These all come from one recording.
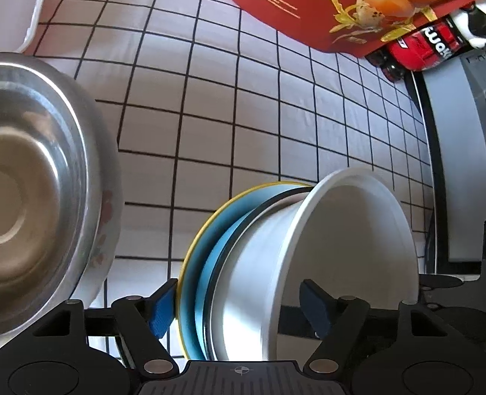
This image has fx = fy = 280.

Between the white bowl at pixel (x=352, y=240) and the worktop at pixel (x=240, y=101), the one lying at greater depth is the worktop.
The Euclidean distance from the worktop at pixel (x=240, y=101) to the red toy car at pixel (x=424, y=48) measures 28.3 cm.
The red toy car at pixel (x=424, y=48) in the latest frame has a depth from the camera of 28.8 cm.
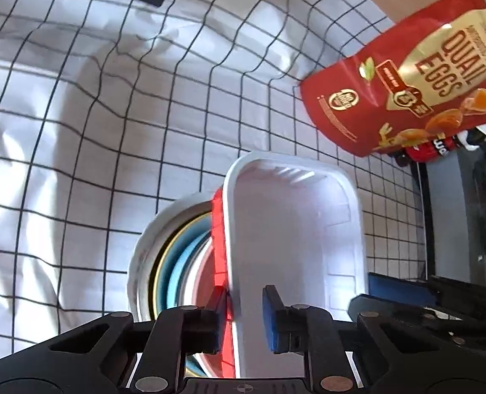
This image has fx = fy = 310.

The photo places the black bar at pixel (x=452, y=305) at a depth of 18.6 cm.
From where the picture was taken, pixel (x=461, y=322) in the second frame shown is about 13.3 cm away.
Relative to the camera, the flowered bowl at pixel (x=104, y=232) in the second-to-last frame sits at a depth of 14.1 cm.
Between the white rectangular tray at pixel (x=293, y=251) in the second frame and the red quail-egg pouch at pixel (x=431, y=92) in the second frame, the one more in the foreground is the white rectangular tray.
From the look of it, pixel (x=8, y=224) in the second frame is 20.8 cm from the camera.
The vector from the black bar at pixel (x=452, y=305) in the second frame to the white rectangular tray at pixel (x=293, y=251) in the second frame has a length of 13.4 cm.
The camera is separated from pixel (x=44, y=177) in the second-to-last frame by 15.9 cm.
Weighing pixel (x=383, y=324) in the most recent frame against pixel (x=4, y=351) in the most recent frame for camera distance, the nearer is pixel (x=383, y=324) in the most recent frame.
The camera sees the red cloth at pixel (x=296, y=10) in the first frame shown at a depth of 25.3 cm.
